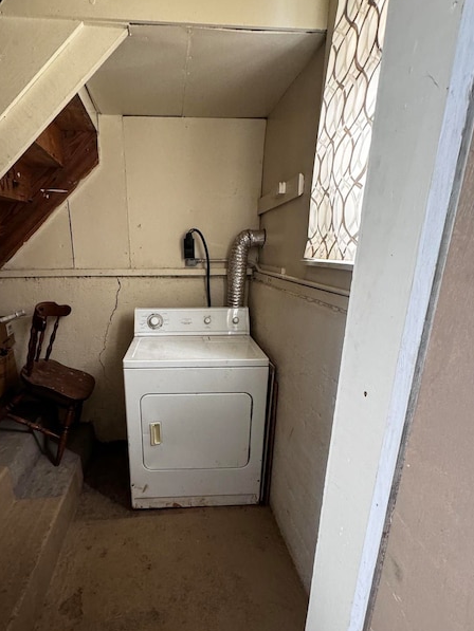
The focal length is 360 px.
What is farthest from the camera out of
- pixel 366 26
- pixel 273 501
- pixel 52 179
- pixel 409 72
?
pixel 52 179

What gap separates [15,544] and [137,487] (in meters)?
0.62

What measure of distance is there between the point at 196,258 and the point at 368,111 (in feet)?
4.77

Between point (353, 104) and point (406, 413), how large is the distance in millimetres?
1097

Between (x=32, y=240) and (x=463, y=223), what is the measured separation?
2436mm

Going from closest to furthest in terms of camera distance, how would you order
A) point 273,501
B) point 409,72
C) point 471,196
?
point 471,196
point 409,72
point 273,501

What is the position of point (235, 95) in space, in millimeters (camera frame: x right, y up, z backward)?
(-28, 1101, -2055)

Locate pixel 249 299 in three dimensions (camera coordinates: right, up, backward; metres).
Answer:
(0.06, 0.08, -2.41)

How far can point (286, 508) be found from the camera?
1.63 meters

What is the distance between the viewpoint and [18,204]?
2190 millimetres

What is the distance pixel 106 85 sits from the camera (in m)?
1.89

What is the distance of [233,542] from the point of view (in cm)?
162

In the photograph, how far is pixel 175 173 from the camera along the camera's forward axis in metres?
2.38

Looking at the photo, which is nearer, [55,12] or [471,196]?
[471,196]

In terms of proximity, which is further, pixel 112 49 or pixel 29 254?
pixel 29 254

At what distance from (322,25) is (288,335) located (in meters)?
1.11

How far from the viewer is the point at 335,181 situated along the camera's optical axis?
1.38m

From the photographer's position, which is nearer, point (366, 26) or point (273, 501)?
point (366, 26)

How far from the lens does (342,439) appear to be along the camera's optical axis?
0.67 meters

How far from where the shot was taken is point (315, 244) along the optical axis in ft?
5.03

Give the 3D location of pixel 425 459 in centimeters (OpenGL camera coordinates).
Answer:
(26, -20, -50)

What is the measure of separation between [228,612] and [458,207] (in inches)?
60.9

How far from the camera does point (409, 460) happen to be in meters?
0.52
